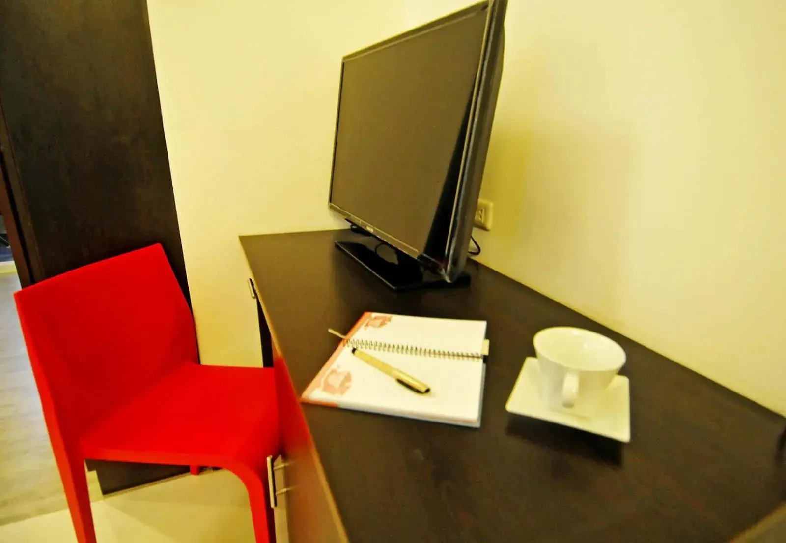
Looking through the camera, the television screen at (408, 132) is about 88 centimetres away.
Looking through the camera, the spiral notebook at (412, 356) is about 67 centimetres away.
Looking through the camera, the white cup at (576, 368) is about 52 centimetres away.
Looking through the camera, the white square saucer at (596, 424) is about 53 centimetres away.
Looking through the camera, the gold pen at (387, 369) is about 63 centimetres away.
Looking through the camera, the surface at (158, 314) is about 119 centimetres away.
